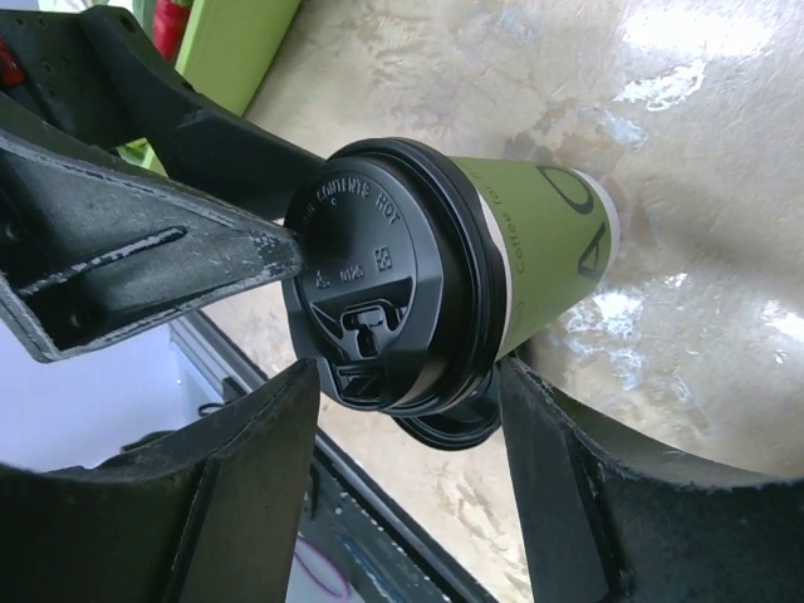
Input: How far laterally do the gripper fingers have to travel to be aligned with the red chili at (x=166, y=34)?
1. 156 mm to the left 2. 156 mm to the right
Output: 1. 156 mm to the left
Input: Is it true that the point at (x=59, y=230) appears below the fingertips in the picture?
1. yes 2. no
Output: 2. no
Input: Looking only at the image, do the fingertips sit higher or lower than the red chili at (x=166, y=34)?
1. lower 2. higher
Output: 1. lower
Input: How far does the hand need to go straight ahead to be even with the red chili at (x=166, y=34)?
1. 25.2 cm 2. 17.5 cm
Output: 1. 25.2 cm
